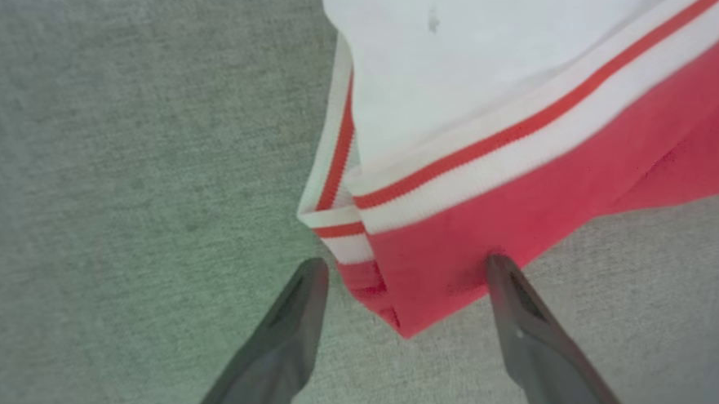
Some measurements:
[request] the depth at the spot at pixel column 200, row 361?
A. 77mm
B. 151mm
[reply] B. 151mm
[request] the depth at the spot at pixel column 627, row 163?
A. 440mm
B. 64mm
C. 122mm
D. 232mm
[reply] C. 122mm
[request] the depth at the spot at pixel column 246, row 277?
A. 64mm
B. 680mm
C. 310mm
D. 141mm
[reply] D. 141mm
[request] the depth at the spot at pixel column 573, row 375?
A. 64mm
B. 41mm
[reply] A. 64mm
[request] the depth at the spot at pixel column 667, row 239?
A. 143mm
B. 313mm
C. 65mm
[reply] A. 143mm
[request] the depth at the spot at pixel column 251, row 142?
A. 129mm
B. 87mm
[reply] A. 129mm
